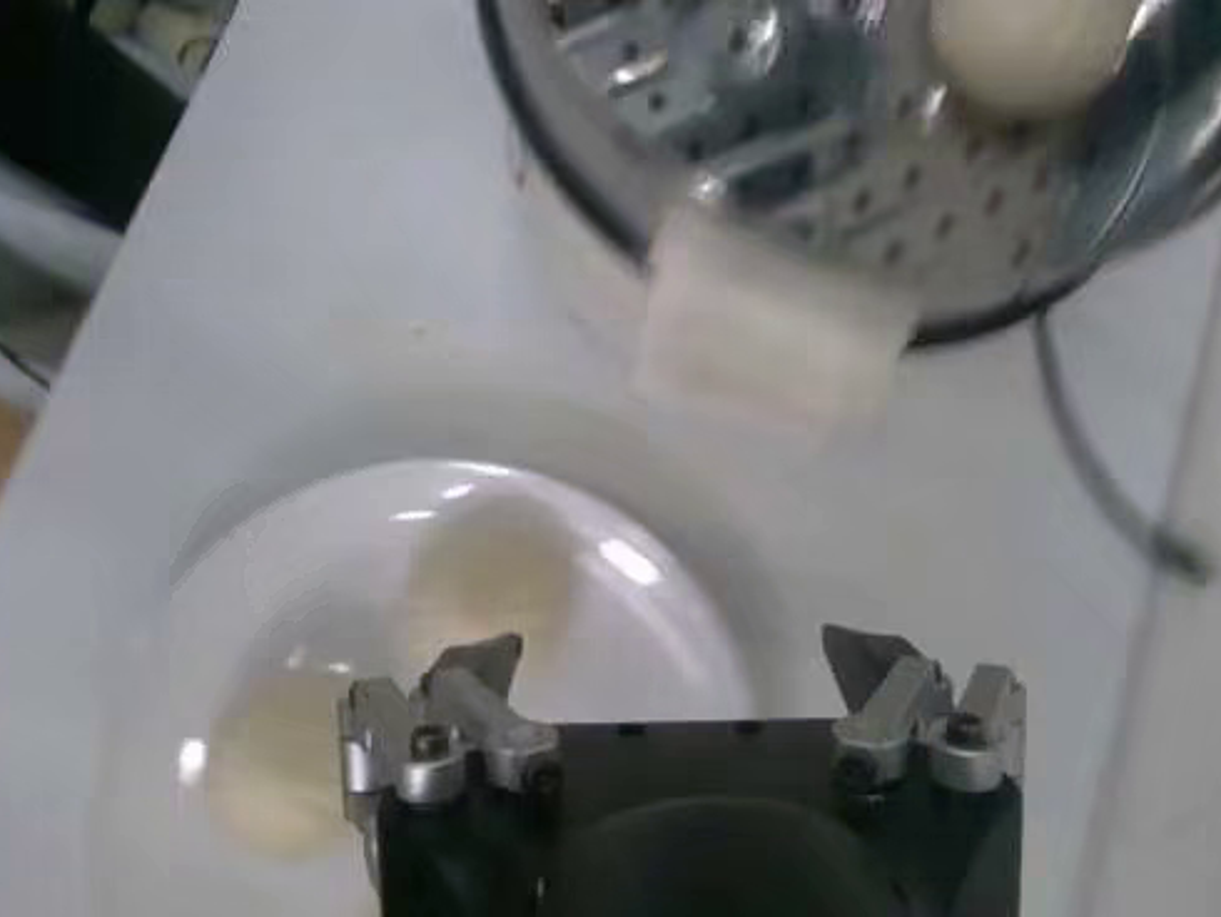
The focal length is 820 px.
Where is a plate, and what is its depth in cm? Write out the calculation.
Position in the image: (412, 559)
Endpoints: (93, 829), (651, 536)
Span in the image = √((651 − 93)² + (829 − 536)²) = 630 px
True span ≈ 28.8 cm
Depth = focal length × true span / span in the image = 820 × 28.8 / 630 = 37.5 cm
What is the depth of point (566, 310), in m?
0.447
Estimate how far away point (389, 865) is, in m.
0.136
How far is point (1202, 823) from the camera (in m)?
0.451
